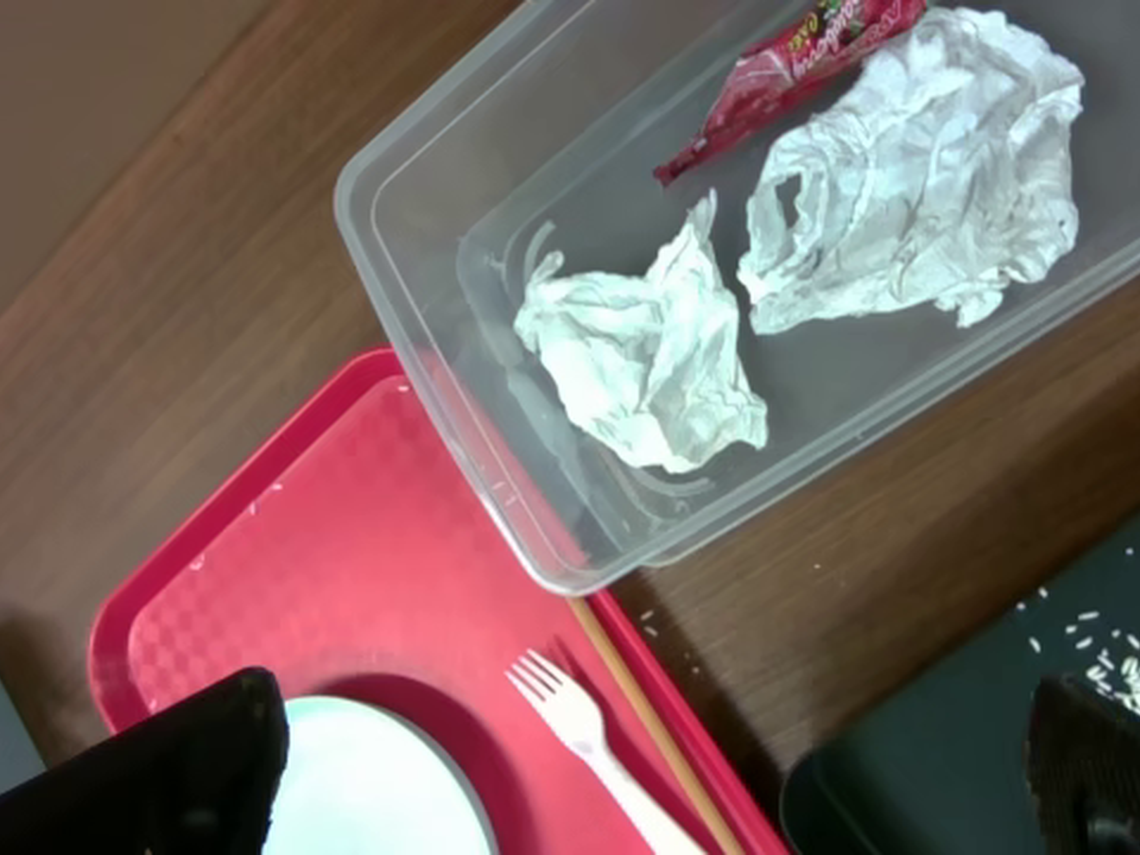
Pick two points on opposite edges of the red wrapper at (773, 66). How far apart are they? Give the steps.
Physical span ≈ 2.9 cm
Endpoints: (759, 45), (799, 102)
Apparent span = √((799 - 759)² + (102 - 45)²) = 70 px
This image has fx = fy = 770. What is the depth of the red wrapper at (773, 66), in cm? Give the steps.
Depth = focal length · physical span / apparent span = 770 · 2.9 / 70 = 31.9 cm
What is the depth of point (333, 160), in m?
0.414
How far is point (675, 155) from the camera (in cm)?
32.9
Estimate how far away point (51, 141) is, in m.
0.444
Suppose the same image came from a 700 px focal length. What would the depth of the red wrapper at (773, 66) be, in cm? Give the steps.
Depth = focal length · physical span / apparent span = 700 · 2.9 / 70 = 29.0 cm
